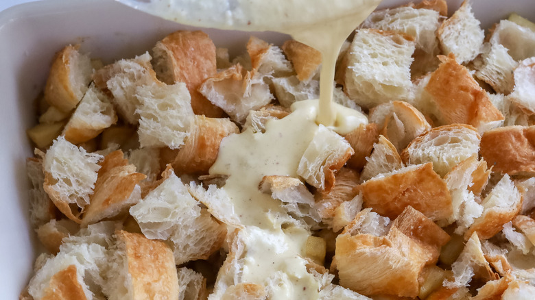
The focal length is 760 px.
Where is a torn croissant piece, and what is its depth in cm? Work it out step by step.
Pixel: (387, 256)
Endpoints: (338, 274), (446, 234)
Size in pixels = √((446 − 338)² + (274 − 234)²) = 115 px
Physical size ≈ 5.0 cm
Depth = focal length × physical size ÷ size in pixels = 760 × 5.0 ÷ 115 = 33.0 cm
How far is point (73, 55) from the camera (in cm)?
36.4
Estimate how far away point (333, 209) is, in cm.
35.0
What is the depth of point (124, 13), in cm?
36.8
